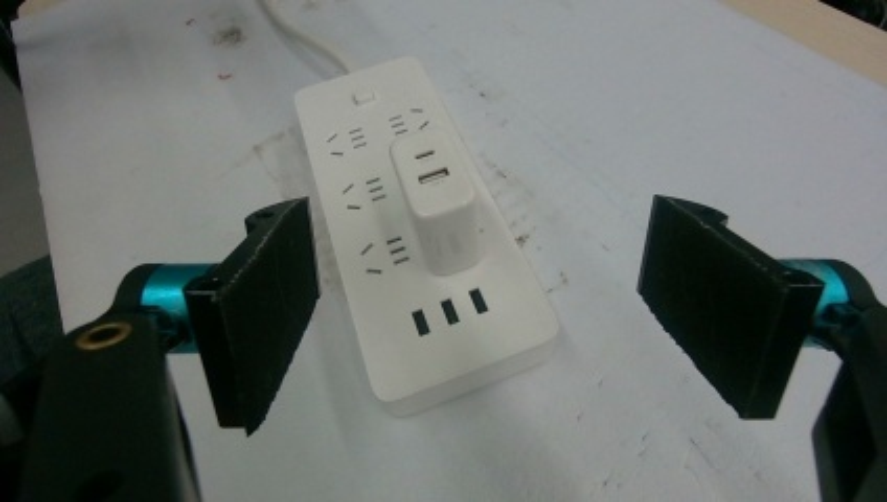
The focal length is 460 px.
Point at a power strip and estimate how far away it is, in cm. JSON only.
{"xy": [455, 316], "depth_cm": 20.4}
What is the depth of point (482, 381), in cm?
20.6
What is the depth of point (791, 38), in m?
0.33
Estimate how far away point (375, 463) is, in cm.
20.3
